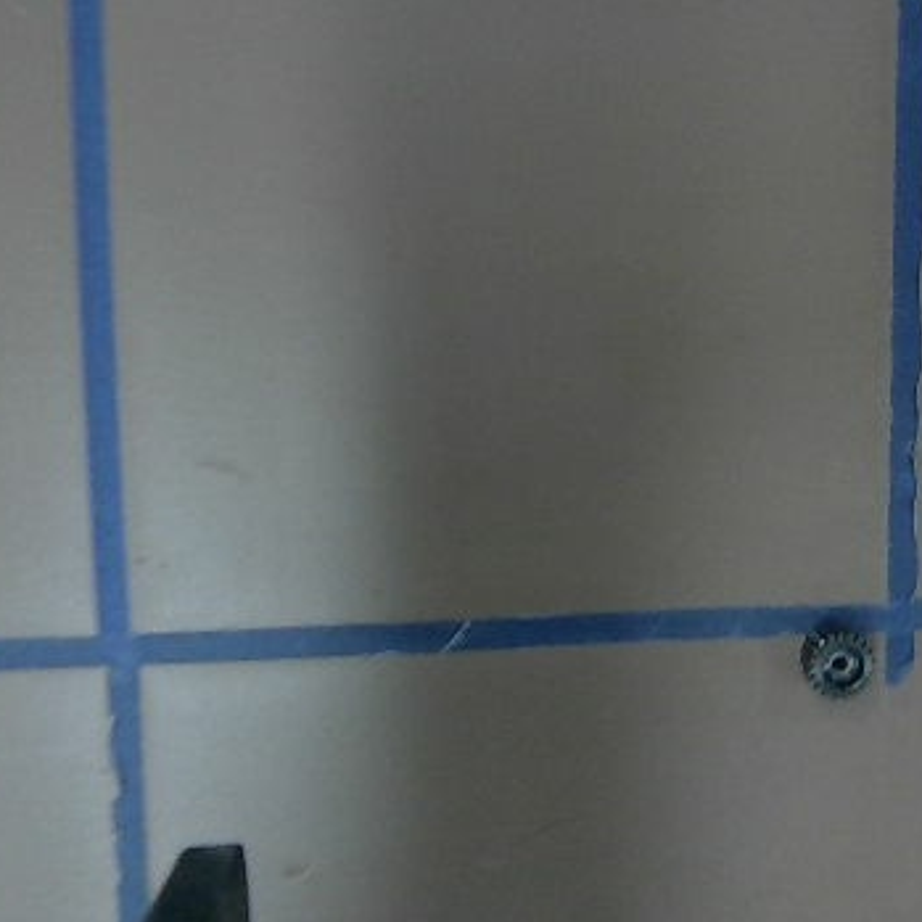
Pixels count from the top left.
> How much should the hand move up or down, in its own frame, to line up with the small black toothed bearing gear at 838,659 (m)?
down 0.042 m
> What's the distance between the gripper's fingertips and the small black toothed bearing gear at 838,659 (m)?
around 0.243 m
